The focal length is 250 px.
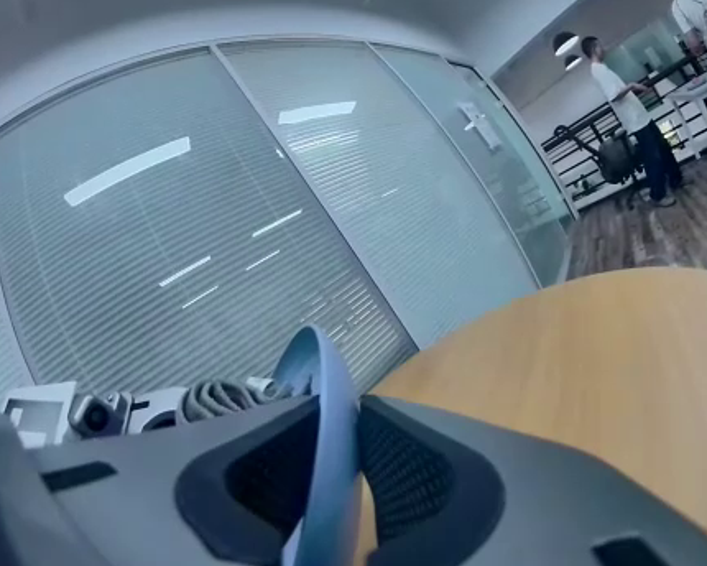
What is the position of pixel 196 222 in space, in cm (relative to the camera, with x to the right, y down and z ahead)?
(-49.5, -18.8, 69.6)

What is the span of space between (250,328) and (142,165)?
2.219ft

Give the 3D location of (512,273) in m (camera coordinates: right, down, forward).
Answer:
(0.957, -0.052, 1.353)

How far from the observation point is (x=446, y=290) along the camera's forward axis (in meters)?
1.07

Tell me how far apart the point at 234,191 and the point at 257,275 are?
30.7 cm

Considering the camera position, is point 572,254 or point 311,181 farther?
point 572,254

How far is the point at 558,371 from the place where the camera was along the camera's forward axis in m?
0.35

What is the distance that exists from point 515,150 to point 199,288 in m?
2.71

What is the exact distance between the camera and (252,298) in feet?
2.37

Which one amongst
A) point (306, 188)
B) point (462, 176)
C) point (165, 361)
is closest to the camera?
point (165, 361)

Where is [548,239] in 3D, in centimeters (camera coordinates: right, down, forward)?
(164.1, -36.2, 176.5)

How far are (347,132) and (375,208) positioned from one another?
411 millimetres

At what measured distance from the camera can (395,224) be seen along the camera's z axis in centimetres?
102.6

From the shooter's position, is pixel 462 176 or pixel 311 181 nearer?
pixel 311 181

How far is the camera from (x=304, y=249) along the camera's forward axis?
2.730 feet

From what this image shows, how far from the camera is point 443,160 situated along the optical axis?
132.7cm

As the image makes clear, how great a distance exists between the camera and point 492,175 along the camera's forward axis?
1.57 m

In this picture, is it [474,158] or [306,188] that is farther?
[474,158]

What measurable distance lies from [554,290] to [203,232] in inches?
40.72

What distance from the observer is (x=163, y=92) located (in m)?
0.72

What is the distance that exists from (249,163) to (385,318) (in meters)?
0.76

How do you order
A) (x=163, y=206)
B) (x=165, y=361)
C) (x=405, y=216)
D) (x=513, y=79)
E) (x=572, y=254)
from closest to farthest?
1. (x=165, y=361)
2. (x=163, y=206)
3. (x=405, y=216)
4. (x=572, y=254)
5. (x=513, y=79)

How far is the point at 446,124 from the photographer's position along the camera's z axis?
1.48 metres
